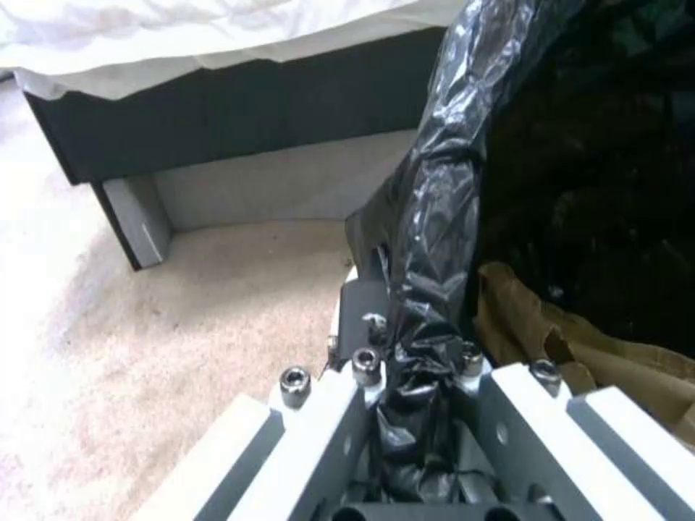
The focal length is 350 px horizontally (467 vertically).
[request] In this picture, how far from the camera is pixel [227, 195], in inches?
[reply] about 30.7 inches
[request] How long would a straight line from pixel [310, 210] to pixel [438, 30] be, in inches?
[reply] about 15.1 inches
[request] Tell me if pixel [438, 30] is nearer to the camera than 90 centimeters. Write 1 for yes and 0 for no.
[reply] 1
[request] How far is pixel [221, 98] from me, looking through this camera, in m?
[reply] about 0.569 meters
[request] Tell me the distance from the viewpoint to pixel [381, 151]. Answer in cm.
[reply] about 66.6 centimeters
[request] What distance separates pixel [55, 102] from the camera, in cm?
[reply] about 55.6 centimeters
